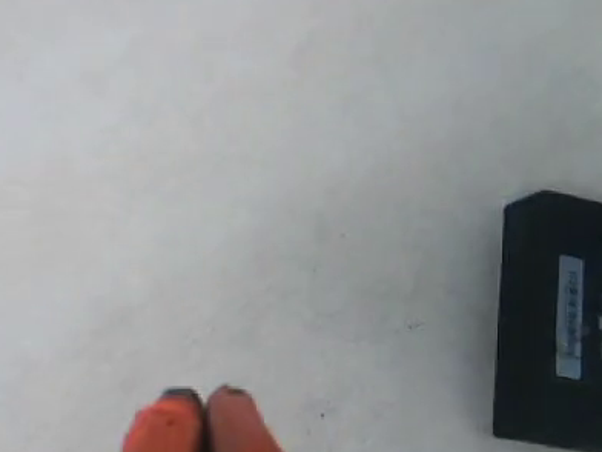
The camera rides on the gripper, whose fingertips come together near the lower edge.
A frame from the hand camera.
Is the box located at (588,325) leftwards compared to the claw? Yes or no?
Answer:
No
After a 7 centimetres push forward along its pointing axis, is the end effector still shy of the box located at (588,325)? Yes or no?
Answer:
Yes
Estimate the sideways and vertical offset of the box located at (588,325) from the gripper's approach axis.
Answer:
Right by 12.3 centimetres, then down by 3.9 centimetres
